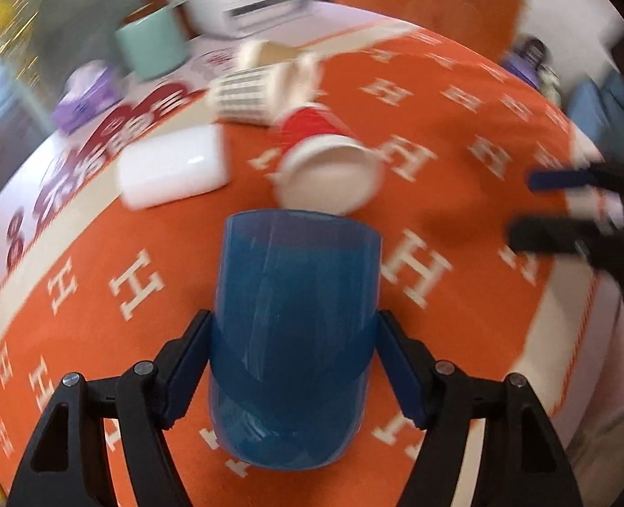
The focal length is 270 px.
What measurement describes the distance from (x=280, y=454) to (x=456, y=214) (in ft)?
0.729

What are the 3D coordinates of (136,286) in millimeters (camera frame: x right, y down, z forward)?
(-148, 30, 195)

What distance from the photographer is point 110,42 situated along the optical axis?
325 millimetres

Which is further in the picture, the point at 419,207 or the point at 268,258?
the point at 419,207

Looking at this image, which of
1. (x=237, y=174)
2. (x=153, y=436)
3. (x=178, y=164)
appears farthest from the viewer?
(x=237, y=174)

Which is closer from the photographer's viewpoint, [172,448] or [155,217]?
[172,448]

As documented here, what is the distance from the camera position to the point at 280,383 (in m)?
0.086

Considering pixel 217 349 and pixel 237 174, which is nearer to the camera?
pixel 217 349

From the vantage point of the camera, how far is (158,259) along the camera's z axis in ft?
0.671

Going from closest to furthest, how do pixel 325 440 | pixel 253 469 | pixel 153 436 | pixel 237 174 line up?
1. pixel 153 436
2. pixel 325 440
3. pixel 253 469
4. pixel 237 174

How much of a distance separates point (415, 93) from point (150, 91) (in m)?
0.412

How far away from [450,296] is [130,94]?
1.781 ft

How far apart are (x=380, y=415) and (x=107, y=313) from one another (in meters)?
0.231

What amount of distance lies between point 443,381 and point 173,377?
3.25 inches

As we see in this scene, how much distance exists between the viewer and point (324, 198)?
8.06 inches

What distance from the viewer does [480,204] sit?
21.9cm

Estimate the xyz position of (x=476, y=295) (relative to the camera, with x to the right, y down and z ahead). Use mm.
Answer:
(130, 34, 186)

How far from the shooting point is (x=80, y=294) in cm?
19.0

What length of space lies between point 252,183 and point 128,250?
0.133 meters

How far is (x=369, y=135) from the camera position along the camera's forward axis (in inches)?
10.02

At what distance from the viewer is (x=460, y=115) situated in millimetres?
272

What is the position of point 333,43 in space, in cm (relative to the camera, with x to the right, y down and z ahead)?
(4.1, -35.2, 35.8)

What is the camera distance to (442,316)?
0.595ft
